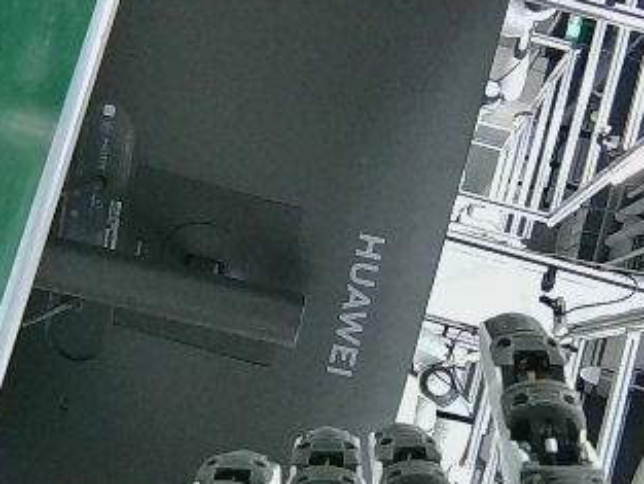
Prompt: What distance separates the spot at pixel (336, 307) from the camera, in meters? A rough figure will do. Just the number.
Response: 0.66

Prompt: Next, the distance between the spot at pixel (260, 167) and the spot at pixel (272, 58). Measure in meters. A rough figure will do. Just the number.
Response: 0.07

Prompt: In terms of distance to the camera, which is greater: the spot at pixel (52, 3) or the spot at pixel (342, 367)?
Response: spot at pixel (342, 367)

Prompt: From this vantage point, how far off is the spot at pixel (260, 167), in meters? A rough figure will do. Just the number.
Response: 0.65

